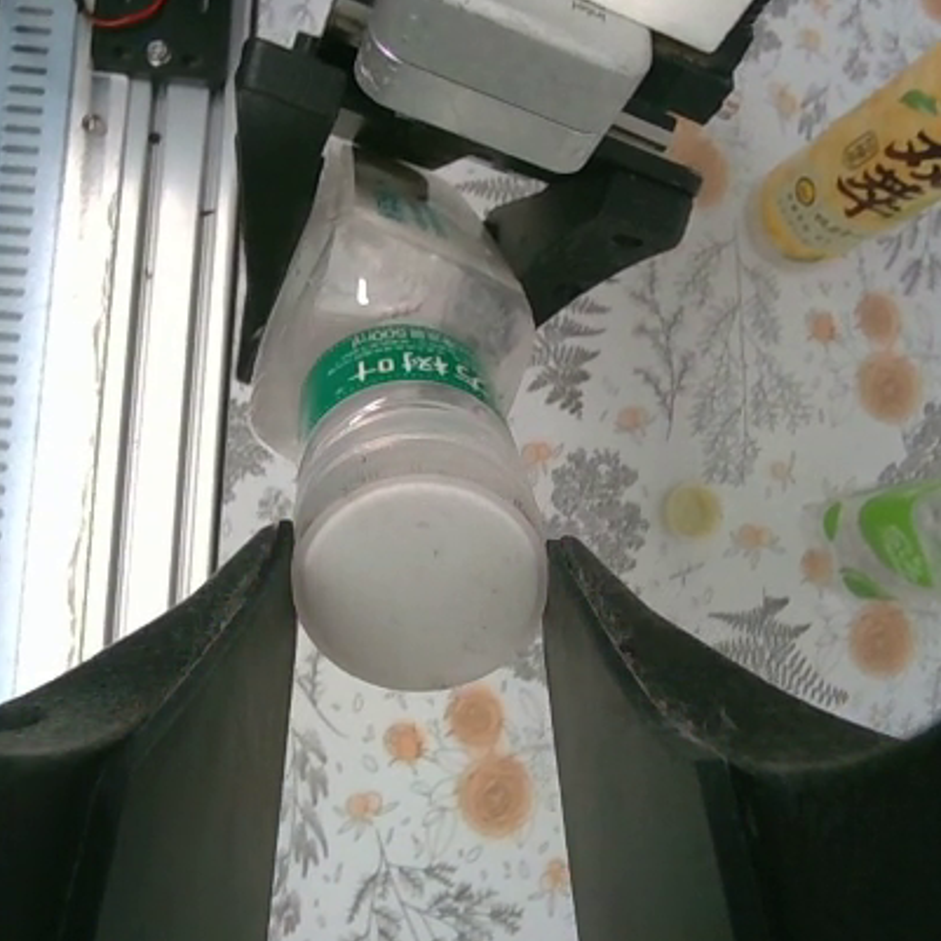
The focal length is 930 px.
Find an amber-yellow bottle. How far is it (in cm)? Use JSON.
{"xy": [923, 141], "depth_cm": 39.7}
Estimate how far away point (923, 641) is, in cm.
52.7
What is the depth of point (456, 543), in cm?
14.1
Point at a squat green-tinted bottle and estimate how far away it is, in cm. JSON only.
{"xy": [935, 538], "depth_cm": 41.7}
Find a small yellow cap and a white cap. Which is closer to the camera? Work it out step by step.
Small yellow cap: at (688, 510), depth: about 51.3 cm
White cap: at (411, 580), depth: about 14.3 cm
Compare the depths: 14.3 < 51.3
Answer: white cap
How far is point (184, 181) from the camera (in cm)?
49.0
